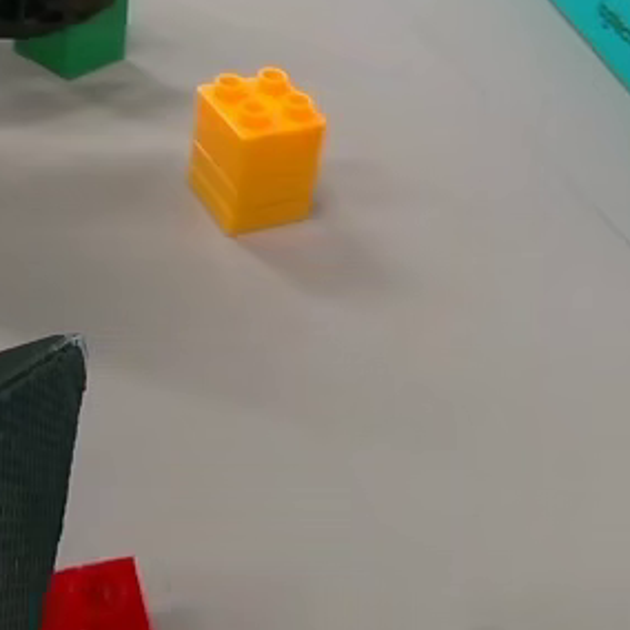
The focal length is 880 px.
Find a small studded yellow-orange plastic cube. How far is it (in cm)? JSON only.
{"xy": [260, 127], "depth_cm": 26.5}
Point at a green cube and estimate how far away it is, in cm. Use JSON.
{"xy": [74, 52], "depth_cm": 32.3}
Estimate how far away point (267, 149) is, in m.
0.267
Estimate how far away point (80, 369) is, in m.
0.097
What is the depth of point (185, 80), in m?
0.347
